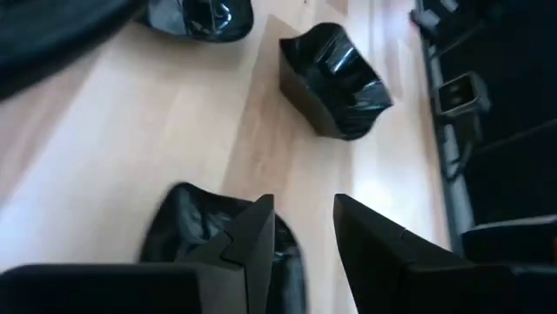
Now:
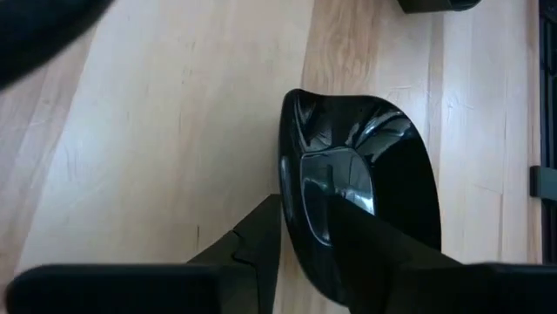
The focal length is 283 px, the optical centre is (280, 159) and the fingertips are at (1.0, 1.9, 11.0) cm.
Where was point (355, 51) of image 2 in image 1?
[272, 168]
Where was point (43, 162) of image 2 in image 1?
out of view
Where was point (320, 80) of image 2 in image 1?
[239, 192]
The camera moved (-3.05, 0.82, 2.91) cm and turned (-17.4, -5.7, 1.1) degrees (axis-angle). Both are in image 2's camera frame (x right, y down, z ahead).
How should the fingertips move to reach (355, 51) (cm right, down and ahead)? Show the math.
Same point in image 1: (272, 168)
Lens distortion: small
Without the rotation = (272, 168) rotated by (17.4, 5.7, -1.1) degrees = (300, 80)
Parallax in x = 300 - 355 = -55 px
Pixels from centre = 300 - 280 = 20 px
Depth = (focal length * move right - pixels from centre * move ahead) / parallax = (283 * (-3.05) - 20 * 2.91) / (-55) = (-863.15 - 58.2) / (-55) = -921.35 / (-55) = 16.8 cm
Right of the camera = (x - centre x) * depth / focal length = (355 - 280) * 16.8 / 283 = 4.5 cm
Down from the camera = (y - centre y) * depth / focal length = (51 - 159) * 16.8 / 283 = -6.4 cm
From the fingertips = (right, down, depth) - fingertips = (4.5, -6.4, 16.8) - (1.0, 1.9, 11.0) = (3.5, -8.3, 5.8) cm
Would closing now pinch that exact spot? no
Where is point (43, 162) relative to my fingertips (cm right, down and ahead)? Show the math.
Same point in image 1: out of view, so can't triangulate
Depth by eye ~ 10.1 cm
Right of the camera = (x - centre x) * depth / focal length = (43 - 280) * 10.1 / 283 = -8.5 cm
Down from the camera = (y - centre y) * depth / focal length = (162 - 159) * 10.1 / 283 = 0.1 cm
From the fingertips = (right, down, depth) - fingertips = (-8.5, 0.1, 10.1) - (1.0, 1.9, 11.0) = (-9.5, -1.8, -0.9) cm
Would closing now pinch that exact spot? no
